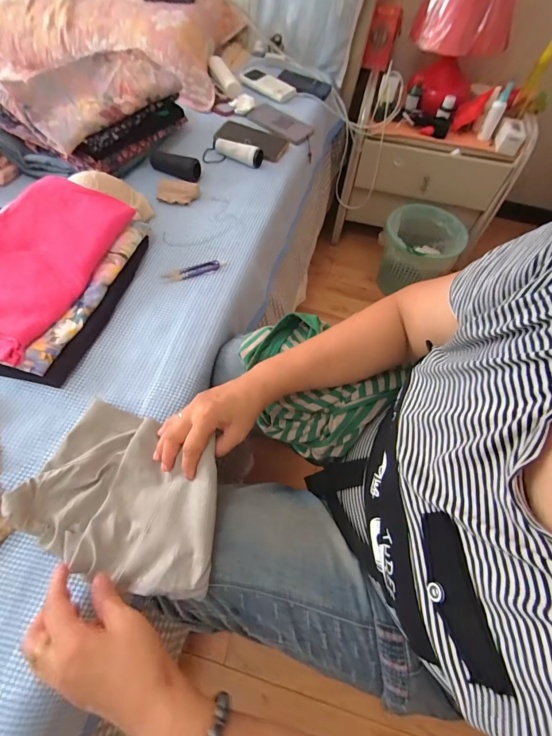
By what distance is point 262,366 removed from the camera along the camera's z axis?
0.421 meters

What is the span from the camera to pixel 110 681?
26.2 cm

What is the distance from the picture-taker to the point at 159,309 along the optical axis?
553 mm

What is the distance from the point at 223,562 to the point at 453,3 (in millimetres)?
1333

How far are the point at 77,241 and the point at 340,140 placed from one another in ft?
2.977

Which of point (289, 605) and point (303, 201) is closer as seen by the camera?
point (289, 605)

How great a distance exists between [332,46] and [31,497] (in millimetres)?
1283

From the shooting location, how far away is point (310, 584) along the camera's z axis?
38.2 centimetres

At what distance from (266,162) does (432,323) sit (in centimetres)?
58.4

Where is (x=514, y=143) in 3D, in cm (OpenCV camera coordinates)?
(67.5, -63.5, 96.7)

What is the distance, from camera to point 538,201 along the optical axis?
1391 mm

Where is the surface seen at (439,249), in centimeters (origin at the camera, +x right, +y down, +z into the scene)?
(55.6, -40.1, 116.1)

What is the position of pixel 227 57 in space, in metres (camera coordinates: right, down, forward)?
(-0.139, -0.898, 0.988)

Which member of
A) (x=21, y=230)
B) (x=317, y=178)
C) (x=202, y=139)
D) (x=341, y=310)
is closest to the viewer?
(x=21, y=230)

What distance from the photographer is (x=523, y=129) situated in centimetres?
95.5

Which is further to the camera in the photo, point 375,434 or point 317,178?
point 317,178

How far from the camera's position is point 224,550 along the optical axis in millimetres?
378

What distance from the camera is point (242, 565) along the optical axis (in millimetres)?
376

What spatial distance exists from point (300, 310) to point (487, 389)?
97.4cm

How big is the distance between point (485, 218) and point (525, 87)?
0.343 m

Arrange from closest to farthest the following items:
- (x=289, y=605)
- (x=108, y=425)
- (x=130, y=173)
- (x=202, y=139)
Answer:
(x=289, y=605), (x=108, y=425), (x=130, y=173), (x=202, y=139)

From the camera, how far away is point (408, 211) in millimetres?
1108

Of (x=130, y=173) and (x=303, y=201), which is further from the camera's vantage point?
(x=303, y=201)
